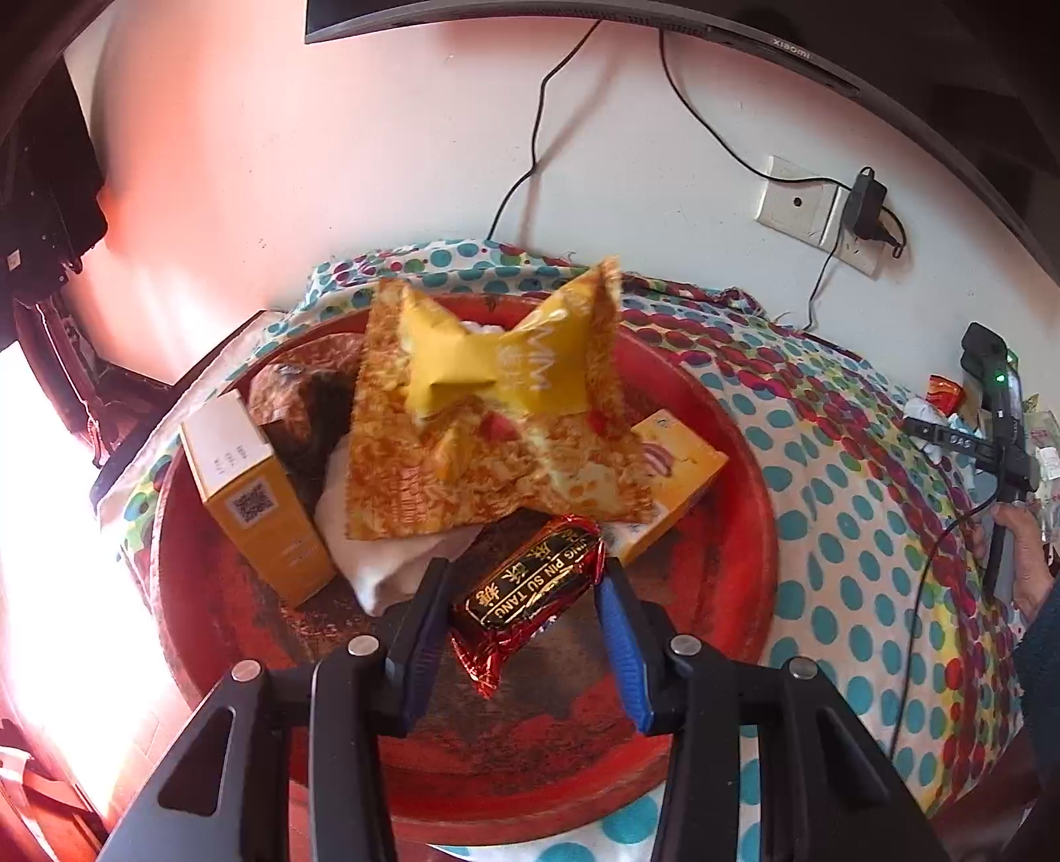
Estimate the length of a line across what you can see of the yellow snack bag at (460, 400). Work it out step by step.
True span ≈ 11.0 cm
Edge pixels: (353, 408), (621, 390)
Span in the image = sqrt((621 - 353)^2 + (408 - 390)^2) = 269 px
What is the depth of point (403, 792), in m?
0.11
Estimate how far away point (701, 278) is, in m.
0.42
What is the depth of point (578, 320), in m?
0.14
